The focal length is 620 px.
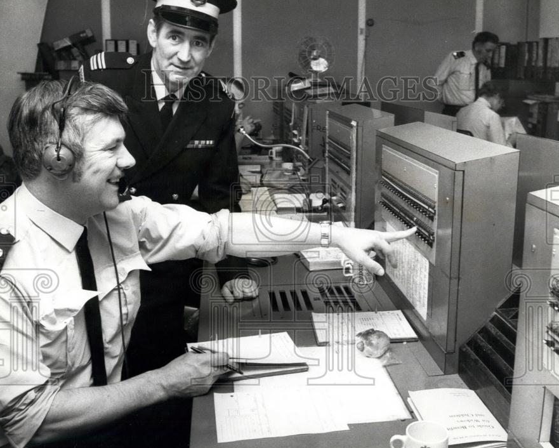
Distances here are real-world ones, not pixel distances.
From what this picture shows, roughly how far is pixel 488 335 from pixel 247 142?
456 centimetres

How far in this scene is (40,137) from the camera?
4.48 ft

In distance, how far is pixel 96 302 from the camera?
1501mm

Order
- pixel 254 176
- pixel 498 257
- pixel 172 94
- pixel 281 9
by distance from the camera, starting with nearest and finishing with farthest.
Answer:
pixel 498 257
pixel 172 94
pixel 254 176
pixel 281 9

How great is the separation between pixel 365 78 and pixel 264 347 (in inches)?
243

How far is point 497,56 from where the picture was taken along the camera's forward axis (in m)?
7.00

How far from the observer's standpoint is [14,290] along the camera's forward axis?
4.17ft

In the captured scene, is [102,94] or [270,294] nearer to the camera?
[102,94]

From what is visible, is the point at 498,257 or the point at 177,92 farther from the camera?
the point at 177,92

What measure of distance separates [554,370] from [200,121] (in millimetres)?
1848

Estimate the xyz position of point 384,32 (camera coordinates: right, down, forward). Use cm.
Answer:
(125, -228, 730)

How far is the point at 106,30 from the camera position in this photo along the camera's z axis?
6843 mm

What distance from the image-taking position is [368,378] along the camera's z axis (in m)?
1.52

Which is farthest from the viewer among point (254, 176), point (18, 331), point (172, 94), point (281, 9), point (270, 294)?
point (281, 9)

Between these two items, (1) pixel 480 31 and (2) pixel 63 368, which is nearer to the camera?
(2) pixel 63 368

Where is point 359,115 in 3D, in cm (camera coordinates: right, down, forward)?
(32, -43, 245)

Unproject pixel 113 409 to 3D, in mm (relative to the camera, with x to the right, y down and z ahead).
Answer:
(-365, 408, 1358)

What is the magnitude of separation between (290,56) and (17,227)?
20.0ft

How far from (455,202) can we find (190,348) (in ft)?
2.45

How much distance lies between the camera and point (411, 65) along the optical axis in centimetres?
739

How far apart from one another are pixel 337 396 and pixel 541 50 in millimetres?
5972

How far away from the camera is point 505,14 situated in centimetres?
742

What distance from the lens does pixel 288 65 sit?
7128mm
